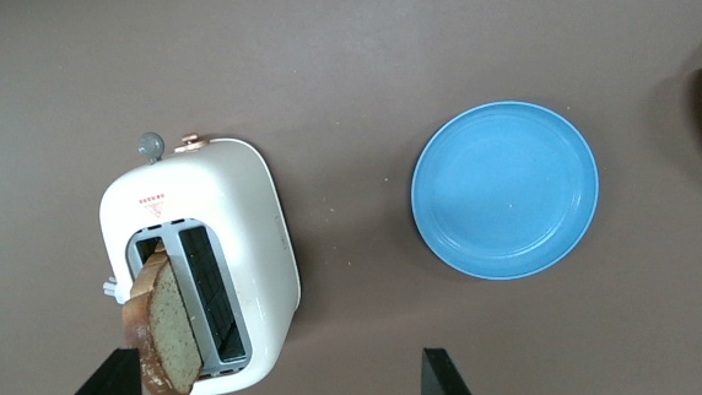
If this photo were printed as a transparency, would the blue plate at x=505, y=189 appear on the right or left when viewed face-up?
right
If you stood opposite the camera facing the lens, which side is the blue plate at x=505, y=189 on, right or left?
left
